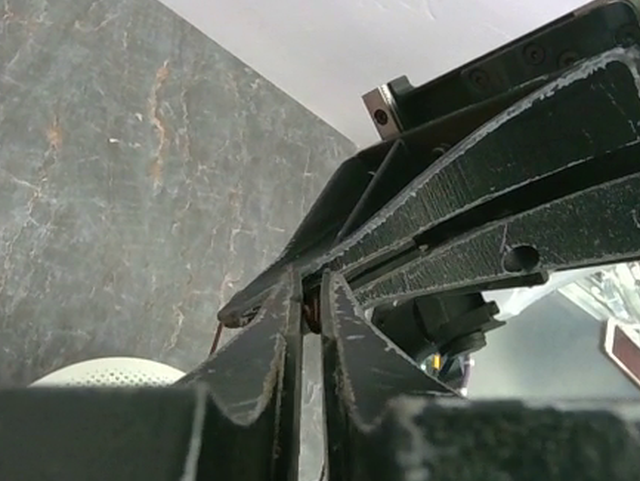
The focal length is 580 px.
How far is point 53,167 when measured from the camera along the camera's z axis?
528 millimetres

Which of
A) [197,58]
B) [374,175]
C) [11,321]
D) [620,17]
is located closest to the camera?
[620,17]

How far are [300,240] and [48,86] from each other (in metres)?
0.49

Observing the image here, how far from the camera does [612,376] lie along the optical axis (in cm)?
87.9

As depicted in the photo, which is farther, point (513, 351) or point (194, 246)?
point (513, 351)

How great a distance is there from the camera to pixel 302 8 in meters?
0.72

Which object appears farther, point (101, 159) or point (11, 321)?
point (101, 159)

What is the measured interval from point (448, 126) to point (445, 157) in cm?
2.7

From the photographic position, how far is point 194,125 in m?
0.65

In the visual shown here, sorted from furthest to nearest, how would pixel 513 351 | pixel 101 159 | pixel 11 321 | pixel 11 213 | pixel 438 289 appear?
pixel 513 351
pixel 101 159
pixel 11 213
pixel 11 321
pixel 438 289

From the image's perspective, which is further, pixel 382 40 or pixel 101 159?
pixel 382 40

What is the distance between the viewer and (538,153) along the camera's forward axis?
140 mm

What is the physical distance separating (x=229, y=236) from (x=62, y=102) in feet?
0.69

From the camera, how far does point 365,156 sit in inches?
7.79

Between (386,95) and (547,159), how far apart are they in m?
0.07

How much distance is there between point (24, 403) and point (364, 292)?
0.416 ft

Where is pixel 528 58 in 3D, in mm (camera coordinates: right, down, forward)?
(56, -48, 152)

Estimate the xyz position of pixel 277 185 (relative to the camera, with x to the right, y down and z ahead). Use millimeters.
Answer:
(-50, -64, 677)

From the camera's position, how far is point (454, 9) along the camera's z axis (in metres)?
0.68

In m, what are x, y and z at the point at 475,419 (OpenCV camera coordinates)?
(0.009, 0.010, 0.034)

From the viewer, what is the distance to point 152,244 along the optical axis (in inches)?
21.60

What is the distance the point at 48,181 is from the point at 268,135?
0.27 m

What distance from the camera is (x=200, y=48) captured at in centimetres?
71.3
